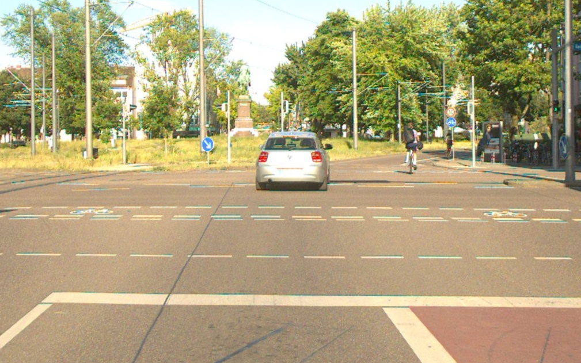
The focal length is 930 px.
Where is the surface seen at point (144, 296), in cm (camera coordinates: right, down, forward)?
(-133, 100, 856)

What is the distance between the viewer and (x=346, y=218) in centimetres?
1573

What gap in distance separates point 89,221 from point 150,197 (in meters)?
4.96

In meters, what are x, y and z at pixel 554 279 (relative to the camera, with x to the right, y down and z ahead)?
(2.74, 0.98, 9.75)

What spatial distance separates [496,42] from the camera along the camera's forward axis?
54200 mm

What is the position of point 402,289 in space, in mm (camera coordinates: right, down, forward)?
(1092, 1005, 9167)

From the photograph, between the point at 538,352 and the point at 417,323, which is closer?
the point at 538,352

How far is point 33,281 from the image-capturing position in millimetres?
9491

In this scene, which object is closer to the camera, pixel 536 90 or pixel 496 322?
pixel 496 322

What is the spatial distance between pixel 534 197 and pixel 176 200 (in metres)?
7.77

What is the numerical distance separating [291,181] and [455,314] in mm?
14678

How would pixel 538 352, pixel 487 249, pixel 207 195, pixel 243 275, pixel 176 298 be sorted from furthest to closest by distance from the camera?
1. pixel 207 195
2. pixel 487 249
3. pixel 243 275
4. pixel 176 298
5. pixel 538 352

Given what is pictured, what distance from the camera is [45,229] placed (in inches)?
556

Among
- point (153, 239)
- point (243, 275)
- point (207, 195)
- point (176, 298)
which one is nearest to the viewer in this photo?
point (176, 298)

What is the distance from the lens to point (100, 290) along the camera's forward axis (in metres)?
8.84

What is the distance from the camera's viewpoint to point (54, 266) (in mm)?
10245

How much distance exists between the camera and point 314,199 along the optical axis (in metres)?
19.5

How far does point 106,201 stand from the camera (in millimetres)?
19315

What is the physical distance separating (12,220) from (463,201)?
9.11 m

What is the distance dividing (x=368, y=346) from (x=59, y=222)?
9311 mm

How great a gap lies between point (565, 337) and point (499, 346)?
0.66 metres

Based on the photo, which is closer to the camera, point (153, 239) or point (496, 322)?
point (496, 322)

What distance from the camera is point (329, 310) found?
8.02m
